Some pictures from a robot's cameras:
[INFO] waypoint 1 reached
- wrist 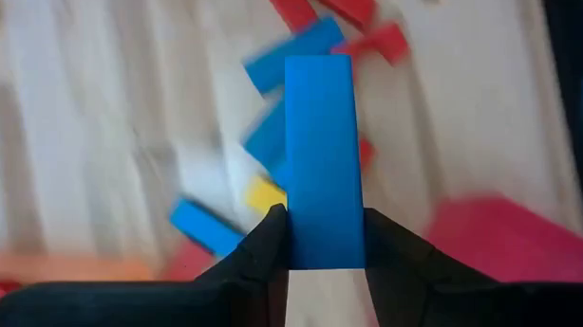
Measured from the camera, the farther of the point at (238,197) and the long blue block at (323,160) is the point at (238,197).
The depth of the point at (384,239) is 7.7 cm.
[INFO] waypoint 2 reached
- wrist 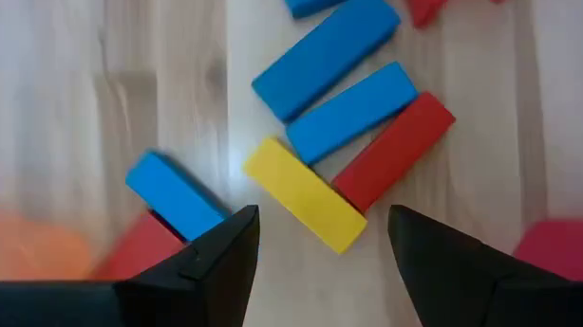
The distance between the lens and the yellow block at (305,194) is 16.9 cm.
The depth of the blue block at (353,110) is 17.0 cm.
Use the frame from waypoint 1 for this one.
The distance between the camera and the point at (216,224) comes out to 26.4 cm.
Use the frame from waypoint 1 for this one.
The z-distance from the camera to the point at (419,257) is 6.7 cm.
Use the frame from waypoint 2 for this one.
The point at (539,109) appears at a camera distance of 18.6 cm.
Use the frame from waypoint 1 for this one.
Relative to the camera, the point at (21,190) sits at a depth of 27.6 cm.
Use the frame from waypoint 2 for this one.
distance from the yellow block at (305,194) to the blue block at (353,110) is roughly 5.3 cm
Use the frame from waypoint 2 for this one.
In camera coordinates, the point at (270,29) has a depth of 18.9 cm.
